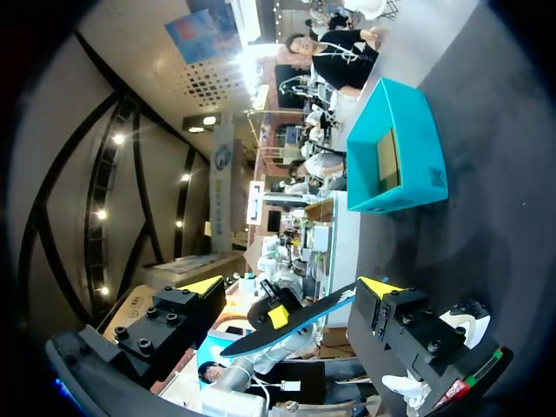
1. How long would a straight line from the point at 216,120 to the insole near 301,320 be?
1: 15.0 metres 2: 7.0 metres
2
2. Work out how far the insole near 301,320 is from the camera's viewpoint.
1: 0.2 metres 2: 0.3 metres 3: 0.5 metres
1
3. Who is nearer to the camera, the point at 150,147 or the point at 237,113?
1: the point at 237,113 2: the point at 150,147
2
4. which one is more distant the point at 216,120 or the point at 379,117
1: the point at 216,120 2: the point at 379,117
1
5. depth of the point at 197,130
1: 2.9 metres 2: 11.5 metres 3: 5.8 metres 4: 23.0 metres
3
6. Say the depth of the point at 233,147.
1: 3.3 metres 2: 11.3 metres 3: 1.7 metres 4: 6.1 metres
4
